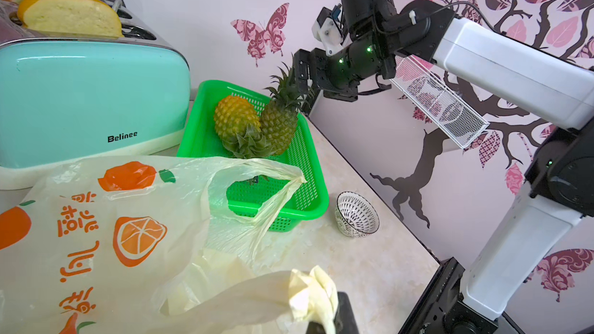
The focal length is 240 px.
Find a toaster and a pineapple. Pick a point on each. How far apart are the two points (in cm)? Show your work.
Toaster: pixel (80, 96), depth ≈ 31.4 cm
Pineapple: pixel (236, 119), depth ≈ 53.4 cm
Difference across the image ≈ 12.1 cm
Depth difference = 53.4 - 31.4 = 22.0 cm
Distance = √(difference across the image² + depth difference²) = √(12.1² + 22.0²) = 25.1 cm
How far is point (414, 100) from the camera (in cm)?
73.0
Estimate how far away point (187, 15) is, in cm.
55.6
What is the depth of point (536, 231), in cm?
29.5
